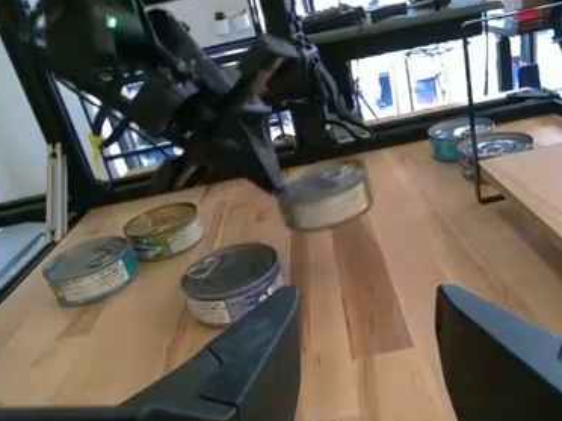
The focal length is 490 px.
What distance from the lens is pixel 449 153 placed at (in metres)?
0.62

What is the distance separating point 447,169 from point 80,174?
0.55 metres

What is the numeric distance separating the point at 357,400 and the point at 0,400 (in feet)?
0.91

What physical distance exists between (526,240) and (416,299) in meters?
0.12

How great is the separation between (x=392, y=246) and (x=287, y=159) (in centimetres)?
33.4

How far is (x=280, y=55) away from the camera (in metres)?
0.40

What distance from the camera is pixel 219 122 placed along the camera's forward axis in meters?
0.43

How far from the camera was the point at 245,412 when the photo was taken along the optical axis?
0.198ft

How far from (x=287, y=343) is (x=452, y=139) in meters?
0.59

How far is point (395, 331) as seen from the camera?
35.0 cm

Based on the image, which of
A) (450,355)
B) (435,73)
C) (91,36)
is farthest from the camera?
(435,73)

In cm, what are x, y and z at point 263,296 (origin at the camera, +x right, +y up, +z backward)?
(-1.3, -7.1, -40.7)

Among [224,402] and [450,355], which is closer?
[224,402]

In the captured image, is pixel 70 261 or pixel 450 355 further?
pixel 70 261

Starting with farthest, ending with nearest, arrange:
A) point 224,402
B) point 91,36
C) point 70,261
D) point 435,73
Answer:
point 435,73 > point 70,261 > point 91,36 > point 224,402

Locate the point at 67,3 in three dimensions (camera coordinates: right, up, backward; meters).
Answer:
(-0.160, 0.156, -0.389)

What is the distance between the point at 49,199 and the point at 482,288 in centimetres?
60.0

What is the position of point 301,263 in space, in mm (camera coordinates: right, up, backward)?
(21, -51, -475)

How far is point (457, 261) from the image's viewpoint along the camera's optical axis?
412 millimetres

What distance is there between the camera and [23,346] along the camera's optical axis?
45.7 centimetres

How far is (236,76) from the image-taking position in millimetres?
431

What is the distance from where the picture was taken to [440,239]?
0.45m

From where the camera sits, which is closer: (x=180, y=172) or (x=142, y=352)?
(x=142, y=352)
